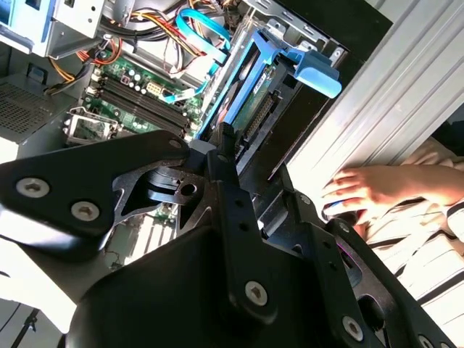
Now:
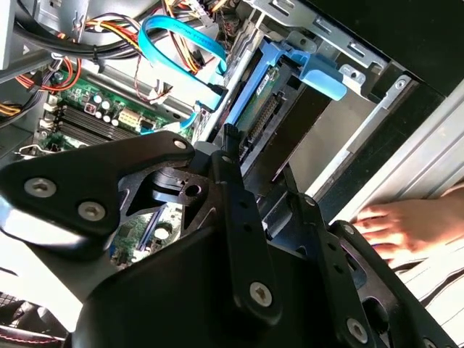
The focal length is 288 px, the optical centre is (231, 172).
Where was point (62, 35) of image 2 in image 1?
[113, 22]
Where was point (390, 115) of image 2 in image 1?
hidden
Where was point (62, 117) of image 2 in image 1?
[103, 86]
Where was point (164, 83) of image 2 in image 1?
[183, 62]
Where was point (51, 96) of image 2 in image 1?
[95, 70]
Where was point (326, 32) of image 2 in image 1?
[290, 20]
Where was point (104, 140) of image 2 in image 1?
[133, 106]
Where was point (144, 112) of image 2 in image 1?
[166, 84]
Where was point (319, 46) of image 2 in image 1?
[287, 29]
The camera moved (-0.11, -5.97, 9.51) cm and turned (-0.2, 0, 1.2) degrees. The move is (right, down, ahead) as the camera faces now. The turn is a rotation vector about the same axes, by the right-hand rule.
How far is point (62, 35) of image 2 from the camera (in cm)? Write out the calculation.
Same point in image 1: (113, 22)
Lens distortion: small
With the camera's turn undone = (113, 22) rotated by (0.2, 0, -1.2) degrees = (110, 23)
Shift in x = 110 - 62 = 48 px
Pixels from centre = 110 - 231 = -121 px
Depth = (focal length × move right - pixels from centre × move ahead) / shift = (288 × (-0.11) - (-121) × 9.51) / 48 = (-31.68 - (-1150.71)) / 48 = 1119.03 / 48 = 23.3 cm
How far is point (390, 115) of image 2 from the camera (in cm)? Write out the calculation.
Same point in image 1: hidden, so can't triangulate
Depth ≈ 16.1 cm
